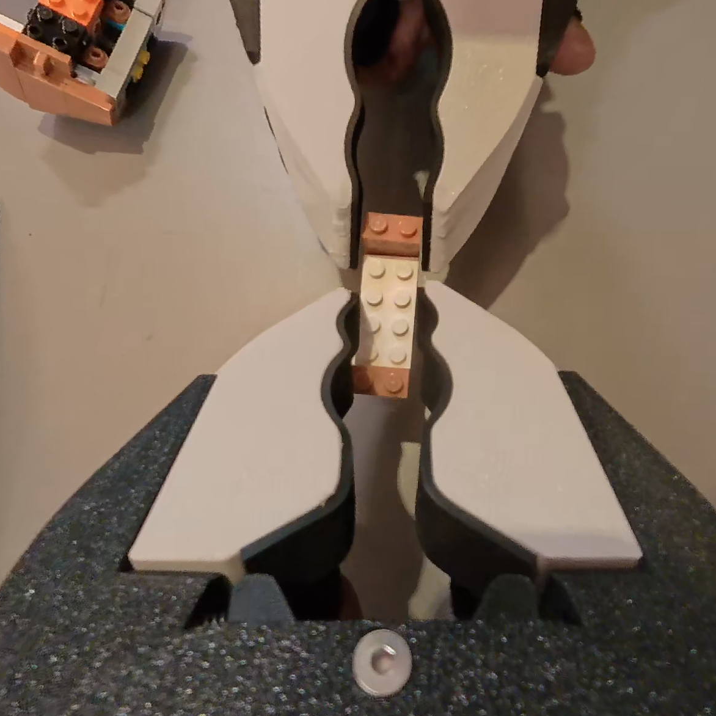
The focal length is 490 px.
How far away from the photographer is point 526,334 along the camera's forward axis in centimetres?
17.2

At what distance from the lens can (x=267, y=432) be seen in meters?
0.084

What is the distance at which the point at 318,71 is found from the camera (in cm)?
11.7

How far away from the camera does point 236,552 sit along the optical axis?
0.220ft

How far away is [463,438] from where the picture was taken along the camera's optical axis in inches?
3.17

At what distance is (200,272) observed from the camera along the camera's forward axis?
19.6 centimetres

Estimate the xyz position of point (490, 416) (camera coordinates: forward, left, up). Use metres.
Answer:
(0.084, -0.023, -0.010)

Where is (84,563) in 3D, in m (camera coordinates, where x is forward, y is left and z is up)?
(0.067, 0.034, -0.026)

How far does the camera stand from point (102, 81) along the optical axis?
0.192 m

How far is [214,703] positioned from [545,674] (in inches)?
1.27

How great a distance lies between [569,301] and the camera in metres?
0.173

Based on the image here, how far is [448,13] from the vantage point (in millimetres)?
111

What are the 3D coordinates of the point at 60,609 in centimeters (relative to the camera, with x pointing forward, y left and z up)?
(6.3, 3.5, -2.9)
